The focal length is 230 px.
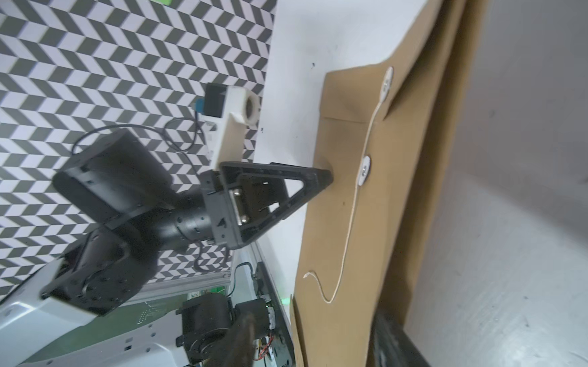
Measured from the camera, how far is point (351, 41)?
9.34 inches

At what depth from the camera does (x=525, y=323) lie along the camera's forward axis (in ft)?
0.379

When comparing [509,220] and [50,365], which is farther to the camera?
[50,365]

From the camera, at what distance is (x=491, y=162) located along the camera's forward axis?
0.130m

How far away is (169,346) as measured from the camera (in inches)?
11.74

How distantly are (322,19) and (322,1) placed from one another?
0.020m

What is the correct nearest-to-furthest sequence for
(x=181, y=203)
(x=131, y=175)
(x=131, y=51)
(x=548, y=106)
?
(x=548, y=106), (x=131, y=175), (x=181, y=203), (x=131, y=51)

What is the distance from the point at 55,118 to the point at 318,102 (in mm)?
464

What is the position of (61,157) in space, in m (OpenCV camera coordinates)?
(-0.436, -0.044, 0.430)

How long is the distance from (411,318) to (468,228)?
0.081m

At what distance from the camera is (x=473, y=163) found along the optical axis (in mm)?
138

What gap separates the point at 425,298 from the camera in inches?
6.41

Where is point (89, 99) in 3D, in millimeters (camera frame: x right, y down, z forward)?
(-364, -139, 410)

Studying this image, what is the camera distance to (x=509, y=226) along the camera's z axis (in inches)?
4.82

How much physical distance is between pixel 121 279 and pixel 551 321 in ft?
0.987

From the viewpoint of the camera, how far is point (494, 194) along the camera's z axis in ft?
0.422

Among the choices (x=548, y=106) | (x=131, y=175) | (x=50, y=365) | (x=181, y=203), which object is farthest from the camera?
(x=50, y=365)

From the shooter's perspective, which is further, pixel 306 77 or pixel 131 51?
pixel 131 51

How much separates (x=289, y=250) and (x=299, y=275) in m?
0.042

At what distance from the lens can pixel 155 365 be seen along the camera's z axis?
0.301 m

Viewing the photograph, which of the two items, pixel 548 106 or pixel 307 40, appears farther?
pixel 307 40

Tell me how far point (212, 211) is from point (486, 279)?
19.2cm

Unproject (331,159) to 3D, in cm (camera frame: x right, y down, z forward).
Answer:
(4.3, -2.5, 25.2)
